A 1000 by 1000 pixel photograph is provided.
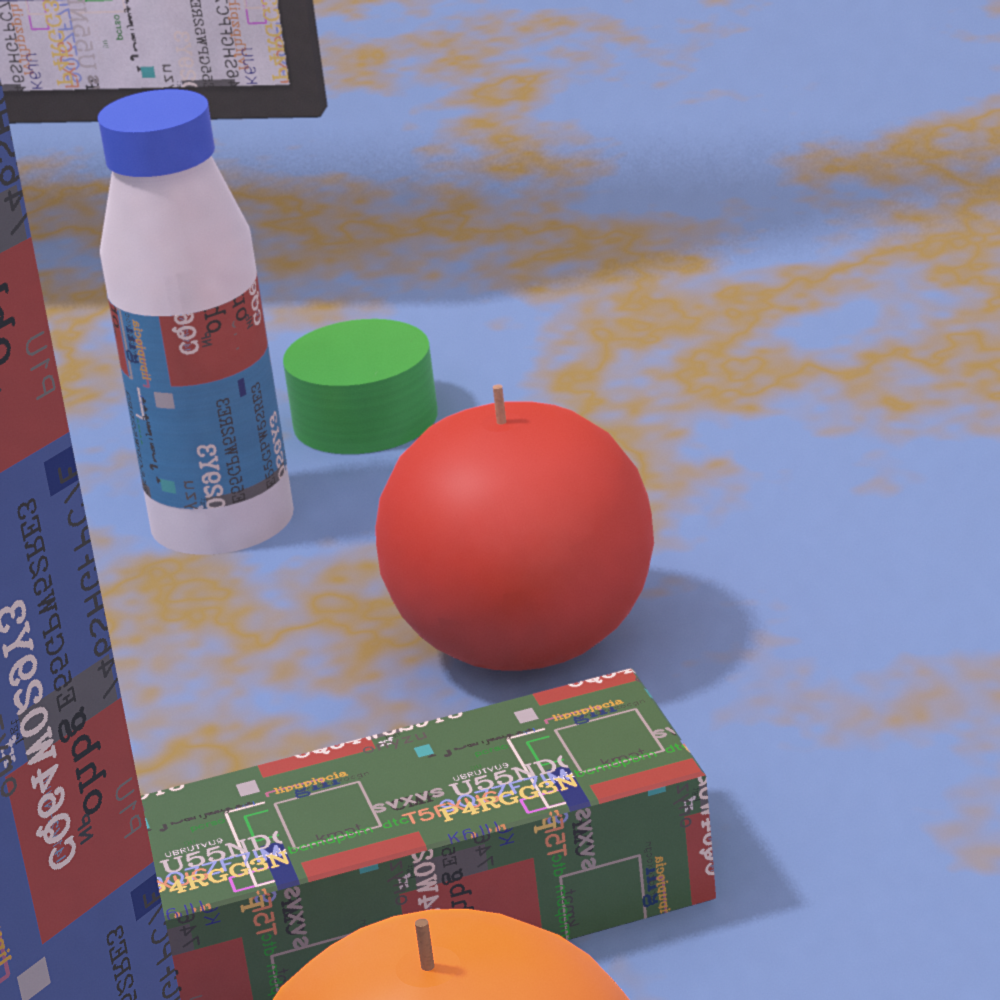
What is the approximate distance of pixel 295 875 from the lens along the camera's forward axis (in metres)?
0.646

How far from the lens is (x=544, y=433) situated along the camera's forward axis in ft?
2.461

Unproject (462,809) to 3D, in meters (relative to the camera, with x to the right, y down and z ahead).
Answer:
(-0.008, 0.069, 0.661)

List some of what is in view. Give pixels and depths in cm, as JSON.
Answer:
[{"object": "cap", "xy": [360, 386], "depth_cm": 87.8}]

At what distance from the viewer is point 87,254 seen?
3.414 feet

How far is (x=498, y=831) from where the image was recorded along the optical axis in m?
0.654

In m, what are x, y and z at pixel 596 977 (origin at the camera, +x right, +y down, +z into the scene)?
(0.018, 0.090, 0.558)

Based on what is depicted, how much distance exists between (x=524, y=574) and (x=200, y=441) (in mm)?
133

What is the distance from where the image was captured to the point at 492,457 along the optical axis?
743mm

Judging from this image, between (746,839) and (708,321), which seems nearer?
(746,839)

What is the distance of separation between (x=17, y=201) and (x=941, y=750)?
36.7cm

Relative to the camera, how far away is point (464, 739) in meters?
0.685

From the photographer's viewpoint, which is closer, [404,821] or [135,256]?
[404,821]

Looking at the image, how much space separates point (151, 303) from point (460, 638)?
136mm

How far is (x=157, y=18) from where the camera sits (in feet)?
3.035

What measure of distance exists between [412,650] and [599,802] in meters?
0.141

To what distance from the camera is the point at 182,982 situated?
646 millimetres

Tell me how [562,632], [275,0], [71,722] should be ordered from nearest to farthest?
[71,722] < [562,632] < [275,0]
